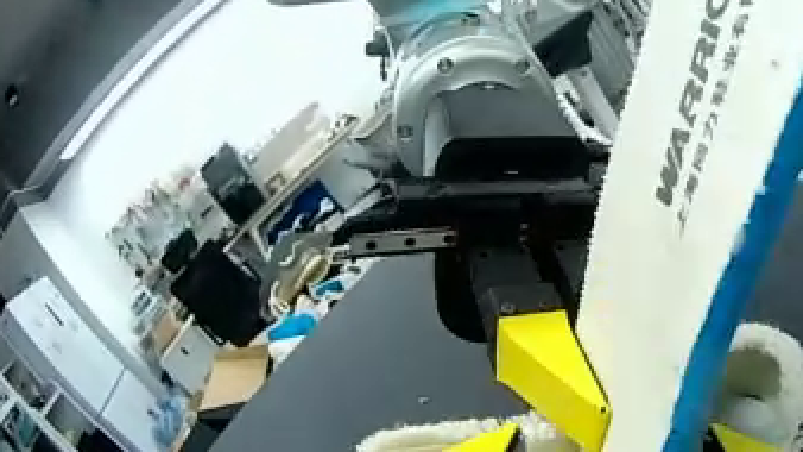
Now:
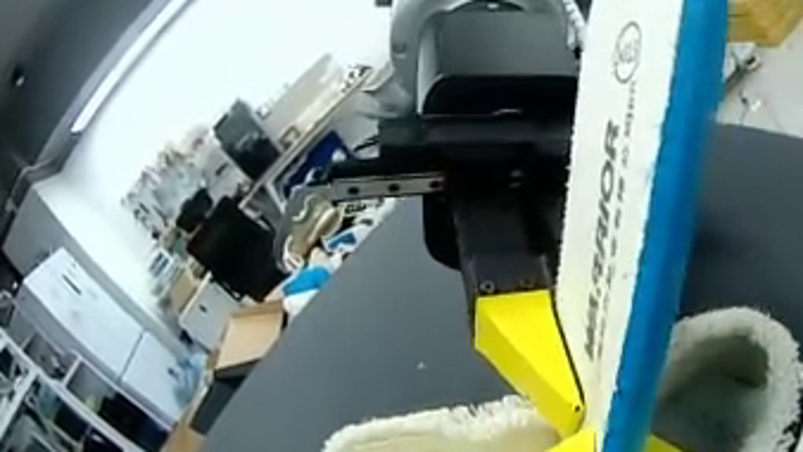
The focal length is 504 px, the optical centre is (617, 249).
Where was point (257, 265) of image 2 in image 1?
[241, 310]
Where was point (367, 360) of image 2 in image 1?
[366, 396]
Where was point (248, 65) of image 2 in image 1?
[236, 108]
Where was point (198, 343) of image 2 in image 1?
[179, 386]
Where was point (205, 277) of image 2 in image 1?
[187, 319]
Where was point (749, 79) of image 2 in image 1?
hidden
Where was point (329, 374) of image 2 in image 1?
[325, 410]
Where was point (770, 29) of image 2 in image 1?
hidden
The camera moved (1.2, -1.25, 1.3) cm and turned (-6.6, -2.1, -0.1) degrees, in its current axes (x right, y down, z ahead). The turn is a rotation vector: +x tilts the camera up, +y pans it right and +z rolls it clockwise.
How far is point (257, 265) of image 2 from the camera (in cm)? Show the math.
Match in image 1: (241, 310)
Lens distortion: too large to triangulate
Depth by eye ≈ 282.0 cm
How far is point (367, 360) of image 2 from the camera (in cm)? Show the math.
Match in image 1: (366, 396)
Lens distortion: too large to triangulate
Depth by eye ≈ 34.8 cm
